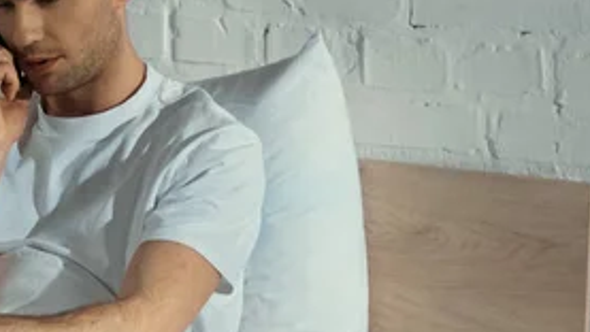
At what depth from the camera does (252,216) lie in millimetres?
2515

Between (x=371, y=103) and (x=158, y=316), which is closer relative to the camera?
(x=158, y=316)

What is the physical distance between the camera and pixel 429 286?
2.77 meters

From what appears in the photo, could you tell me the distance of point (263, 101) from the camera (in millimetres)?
2674

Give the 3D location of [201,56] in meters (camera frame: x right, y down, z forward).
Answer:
(-0.13, -0.15, 2.90)

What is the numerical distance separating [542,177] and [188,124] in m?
0.50

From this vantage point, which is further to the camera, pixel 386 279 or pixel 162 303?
pixel 386 279

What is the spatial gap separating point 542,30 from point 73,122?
624 millimetres

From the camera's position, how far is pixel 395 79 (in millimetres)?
2786

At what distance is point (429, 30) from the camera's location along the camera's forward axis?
9.05 ft

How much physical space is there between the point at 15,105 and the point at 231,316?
0.38 m

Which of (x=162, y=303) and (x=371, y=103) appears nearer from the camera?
(x=162, y=303)

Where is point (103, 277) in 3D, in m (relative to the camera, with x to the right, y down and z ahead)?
(-0.24, 0.14, 2.51)

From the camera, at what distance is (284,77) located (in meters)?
2.68

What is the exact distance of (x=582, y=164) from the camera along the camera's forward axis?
270cm

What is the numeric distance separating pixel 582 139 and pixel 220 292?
1.73 feet

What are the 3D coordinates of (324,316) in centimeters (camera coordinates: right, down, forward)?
(4, 19, 265)

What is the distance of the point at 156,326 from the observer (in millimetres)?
2337

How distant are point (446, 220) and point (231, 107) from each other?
0.33 m

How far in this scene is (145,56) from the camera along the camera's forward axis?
294cm

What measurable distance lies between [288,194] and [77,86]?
31 cm
